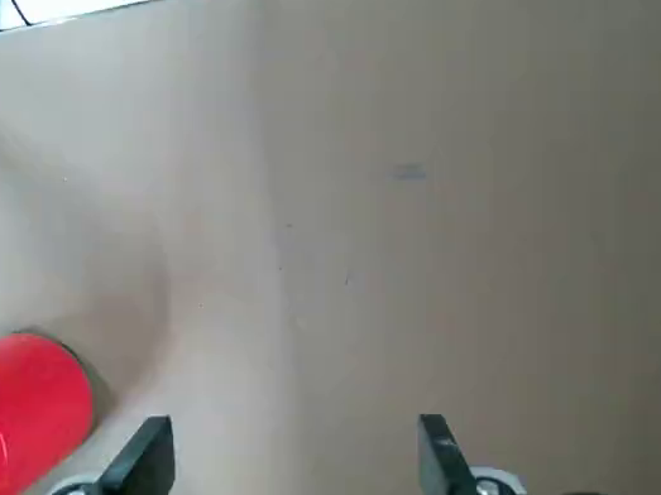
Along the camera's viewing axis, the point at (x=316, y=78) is 0.605 metres out.
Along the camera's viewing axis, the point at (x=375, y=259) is 0.616 metres out.
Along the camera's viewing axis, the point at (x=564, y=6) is 0.578 metres out.
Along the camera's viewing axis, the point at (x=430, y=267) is 0.611 metres out.
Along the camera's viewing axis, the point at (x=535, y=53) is 0.584 metres out.
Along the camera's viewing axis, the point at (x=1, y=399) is 0.515 metres out.
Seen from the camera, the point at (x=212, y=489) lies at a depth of 0.654 metres.
